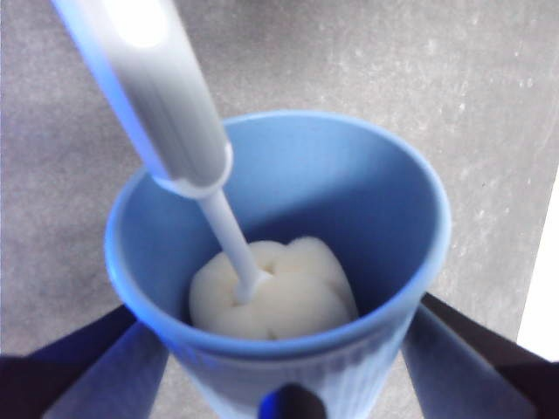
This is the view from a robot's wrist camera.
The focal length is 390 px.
Which one is farther, camera-wise: the point at (389, 340) or the point at (327, 260)?
=> point at (327, 260)
farther from camera: the point at (171, 243) or the point at (381, 19)?
=> point at (381, 19)
Is the point at (14, 396) more distant from the camera than 3 cm? Yes or no?
=> yes
Depth of the point at (33, 282) from the viewer (centimetres)?
=> 15.6
I want to know how far the point at (327, 260) is from the point at (389, 340). In centimetres, please.
=> 3.8
Where along the depth axis is the point at (394, 339), counting from the camera (centimetres)?
=> 8.4
